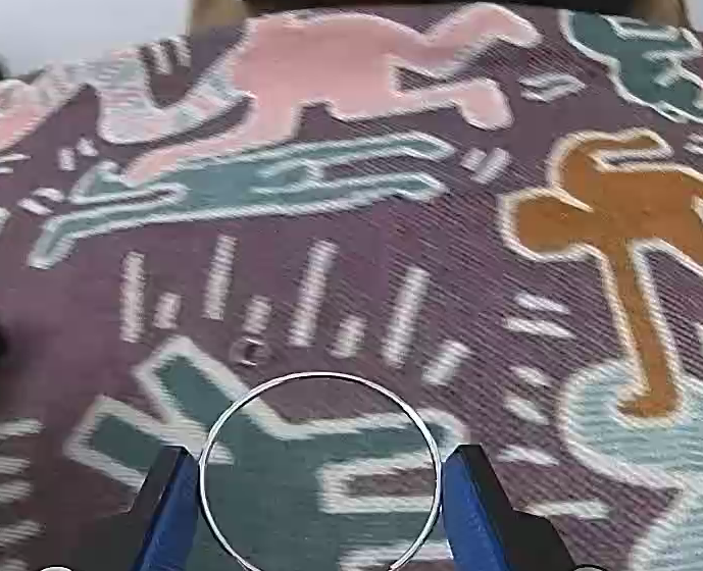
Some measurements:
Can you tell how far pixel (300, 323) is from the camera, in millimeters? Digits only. 262
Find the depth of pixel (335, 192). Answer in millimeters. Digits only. 323
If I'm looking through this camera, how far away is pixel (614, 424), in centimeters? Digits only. 20.8
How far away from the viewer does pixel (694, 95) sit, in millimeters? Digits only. 363
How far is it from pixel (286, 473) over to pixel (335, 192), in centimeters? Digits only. 16.0
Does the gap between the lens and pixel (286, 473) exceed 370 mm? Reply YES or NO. NO
